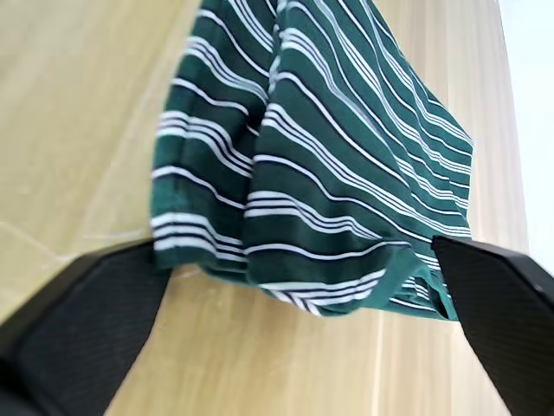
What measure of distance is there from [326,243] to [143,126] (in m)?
0.095

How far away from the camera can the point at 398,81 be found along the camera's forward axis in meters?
0.191

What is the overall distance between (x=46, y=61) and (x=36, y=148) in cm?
3.4

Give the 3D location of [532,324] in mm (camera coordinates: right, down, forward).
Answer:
(50, 20, 51)

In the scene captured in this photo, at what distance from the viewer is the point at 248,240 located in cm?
9.7

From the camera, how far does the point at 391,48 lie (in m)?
0.200

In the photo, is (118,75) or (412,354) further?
(412,354)

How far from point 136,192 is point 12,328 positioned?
7.8 cm

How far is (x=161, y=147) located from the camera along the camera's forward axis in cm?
8.8

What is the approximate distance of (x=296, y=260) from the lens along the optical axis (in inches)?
3.88

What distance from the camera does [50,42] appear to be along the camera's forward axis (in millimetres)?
98

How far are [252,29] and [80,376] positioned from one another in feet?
0.429

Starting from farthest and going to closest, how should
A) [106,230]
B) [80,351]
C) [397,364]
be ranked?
[397,364], [106,230], [80,351]

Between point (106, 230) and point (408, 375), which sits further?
point (408, 375)

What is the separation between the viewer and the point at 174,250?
0.256ft

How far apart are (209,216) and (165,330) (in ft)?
0.178

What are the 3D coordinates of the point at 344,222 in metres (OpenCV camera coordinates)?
(0.030, 0.000, 0.124)

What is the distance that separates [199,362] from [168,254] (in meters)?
0.061

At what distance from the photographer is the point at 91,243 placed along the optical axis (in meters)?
0.098

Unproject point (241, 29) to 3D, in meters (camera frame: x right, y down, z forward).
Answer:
(-0.016, -0.080, 0.110)

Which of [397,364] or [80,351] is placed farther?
[397,364]

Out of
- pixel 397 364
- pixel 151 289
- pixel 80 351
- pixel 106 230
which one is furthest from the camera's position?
pixel 397 364

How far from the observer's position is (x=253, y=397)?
0.121 metres
